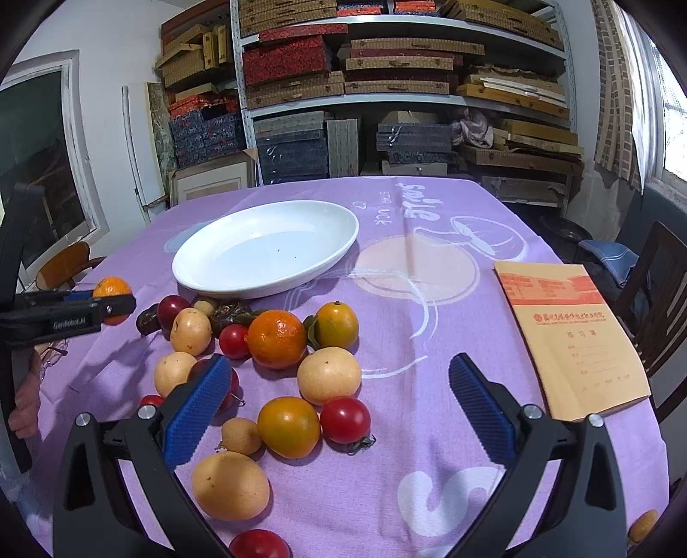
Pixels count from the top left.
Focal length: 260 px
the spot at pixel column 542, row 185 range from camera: 104 cm
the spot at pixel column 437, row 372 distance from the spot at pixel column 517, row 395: 7 cm
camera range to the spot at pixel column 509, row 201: 114 cm
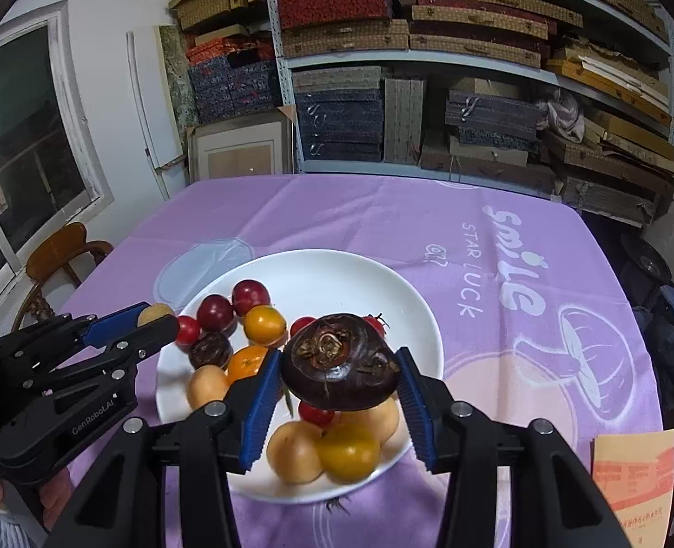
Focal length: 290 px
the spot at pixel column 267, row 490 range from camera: 15 cm
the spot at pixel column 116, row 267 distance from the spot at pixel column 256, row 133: 98 cm
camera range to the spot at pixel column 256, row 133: 117 cm
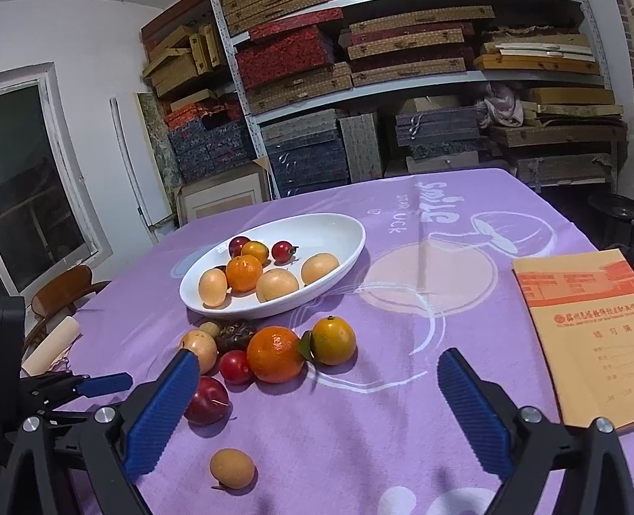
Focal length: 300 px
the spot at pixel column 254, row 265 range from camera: 36 cm
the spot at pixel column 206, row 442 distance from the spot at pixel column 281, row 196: 149 cm
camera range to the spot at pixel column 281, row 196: 160 cm
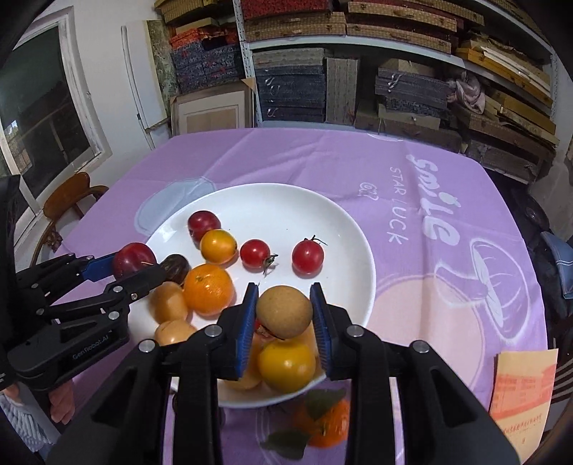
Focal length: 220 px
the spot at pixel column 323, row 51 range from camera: 82 cm
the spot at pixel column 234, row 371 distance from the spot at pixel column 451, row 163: 54 cm
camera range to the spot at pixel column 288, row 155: 42 cm
